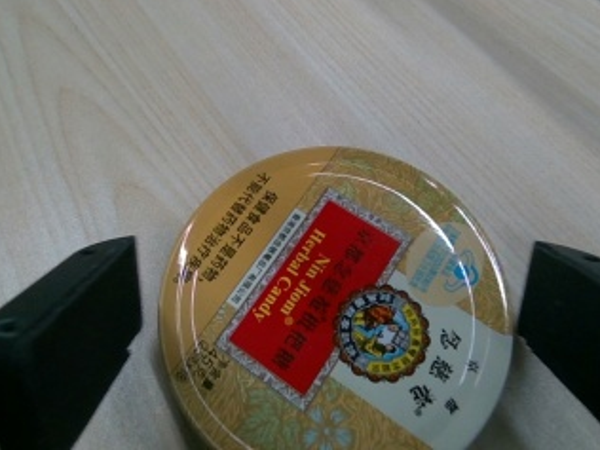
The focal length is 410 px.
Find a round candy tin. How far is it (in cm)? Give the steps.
Location: (337, 340)
Edges: (162, 298), (504, 298)
Size in pixels = 504 − 162 = 342 px
Real size ≈ 6.9 cm
Depth = focal length × real size ÷ size in pixels = 410 × 6.9 ÷ 342 = 8.3 cm
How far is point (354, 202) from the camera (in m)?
0.090
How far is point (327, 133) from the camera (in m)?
0.124
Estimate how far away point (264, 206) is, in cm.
9.1
